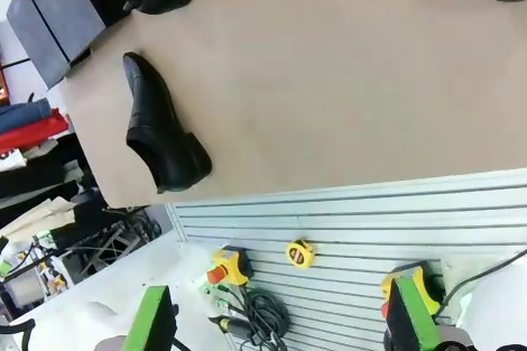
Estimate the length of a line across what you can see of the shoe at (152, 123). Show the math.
Physical span ≈ 9.4 cm
Endpoints: (126, 139), (173, 111)
Span in the image = √((173 − 126)² + (139 − 111)²) = 55 px
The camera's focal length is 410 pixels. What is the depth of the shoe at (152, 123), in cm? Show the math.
Distance from the camera = focal length × physical span ÷ span in the image = 410 × 9.4 ÷ 55 = 70.1 cm
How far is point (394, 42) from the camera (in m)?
0.397
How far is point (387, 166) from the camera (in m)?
0.468
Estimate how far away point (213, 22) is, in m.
0.556
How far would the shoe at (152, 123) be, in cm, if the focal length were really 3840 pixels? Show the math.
Distance from the camera = focal length × physical span ÷ span in the image = 3840 × 9.4 ÷ 55 = 656.3 cm
